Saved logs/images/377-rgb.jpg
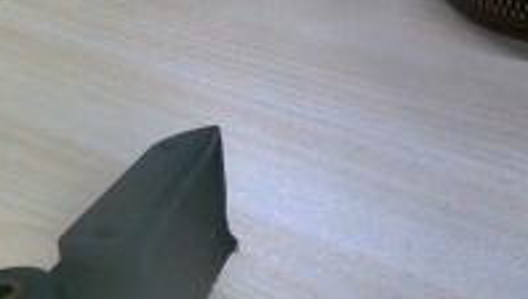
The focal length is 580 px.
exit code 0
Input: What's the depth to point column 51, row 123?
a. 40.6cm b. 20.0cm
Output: b. 20.0cm
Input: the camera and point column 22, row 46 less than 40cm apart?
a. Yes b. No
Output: a. Yes
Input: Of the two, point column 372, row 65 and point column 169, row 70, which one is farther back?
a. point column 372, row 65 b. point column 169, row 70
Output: b. point column 169, row 70
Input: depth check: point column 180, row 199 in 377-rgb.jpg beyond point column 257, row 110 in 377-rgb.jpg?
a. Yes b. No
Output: b. No
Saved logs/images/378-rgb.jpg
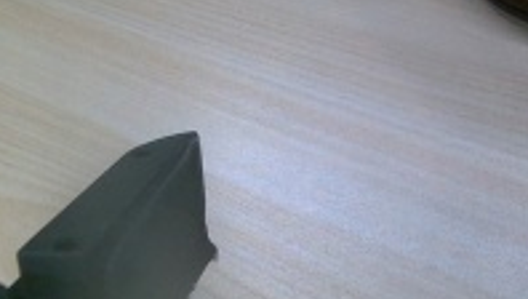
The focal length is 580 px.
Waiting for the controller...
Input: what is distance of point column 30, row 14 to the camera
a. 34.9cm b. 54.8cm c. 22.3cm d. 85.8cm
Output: c. 22.3cm
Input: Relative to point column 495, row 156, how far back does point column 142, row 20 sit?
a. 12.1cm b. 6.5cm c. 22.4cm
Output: b. 6.5cm
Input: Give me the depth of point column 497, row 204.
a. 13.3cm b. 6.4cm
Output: a. 13.3cm
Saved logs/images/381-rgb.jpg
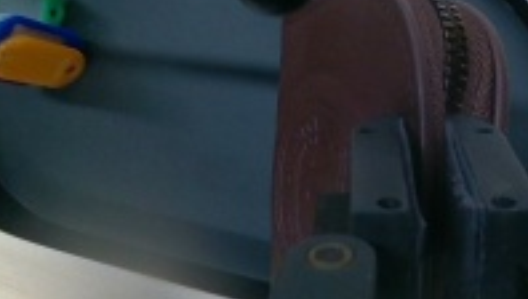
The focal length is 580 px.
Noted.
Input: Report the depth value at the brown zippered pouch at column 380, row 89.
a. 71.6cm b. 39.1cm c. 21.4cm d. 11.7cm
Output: d. 11.7cm
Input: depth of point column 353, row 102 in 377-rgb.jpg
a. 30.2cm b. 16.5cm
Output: b. 16.5cm
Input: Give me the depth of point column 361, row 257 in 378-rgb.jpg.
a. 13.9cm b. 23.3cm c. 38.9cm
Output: a. 13.9cm
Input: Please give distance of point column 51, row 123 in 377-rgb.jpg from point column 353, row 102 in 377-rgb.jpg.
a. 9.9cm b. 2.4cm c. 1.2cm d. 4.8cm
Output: a. 9.9cm
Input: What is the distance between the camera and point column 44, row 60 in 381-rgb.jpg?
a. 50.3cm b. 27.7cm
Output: b. 27.7cm
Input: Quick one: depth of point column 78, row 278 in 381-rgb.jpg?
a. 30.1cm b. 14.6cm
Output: a. 30.1cm
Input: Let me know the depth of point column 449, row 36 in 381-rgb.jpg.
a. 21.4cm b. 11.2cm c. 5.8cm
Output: b. 11.2cm
